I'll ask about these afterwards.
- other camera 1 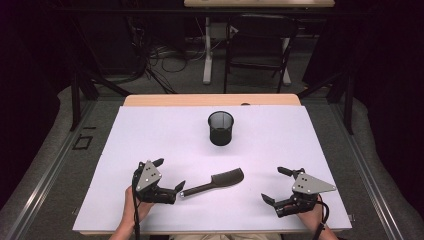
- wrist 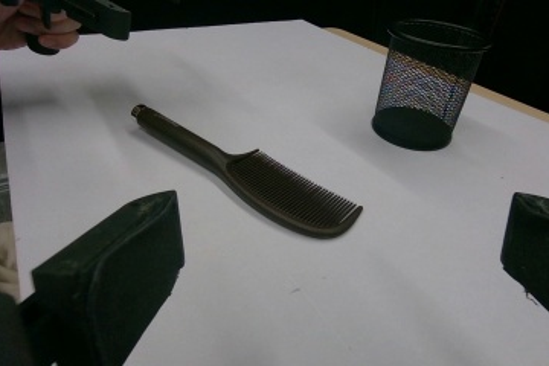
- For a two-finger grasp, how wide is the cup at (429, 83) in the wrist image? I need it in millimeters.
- 76 mm
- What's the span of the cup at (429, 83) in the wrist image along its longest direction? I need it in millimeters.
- 120 mm
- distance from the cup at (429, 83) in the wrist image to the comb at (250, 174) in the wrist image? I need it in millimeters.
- 171 mm
